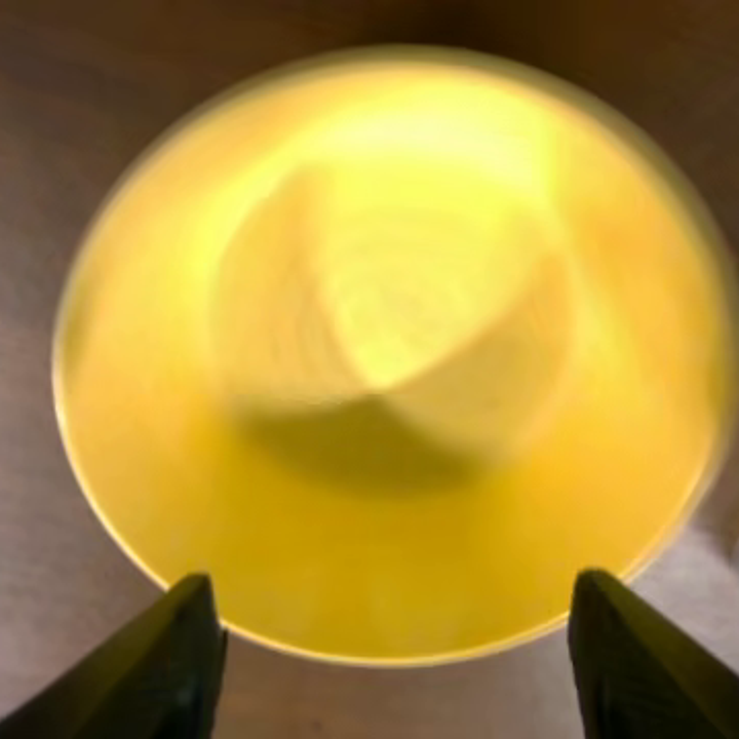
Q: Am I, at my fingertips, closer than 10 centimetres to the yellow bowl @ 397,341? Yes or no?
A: yes
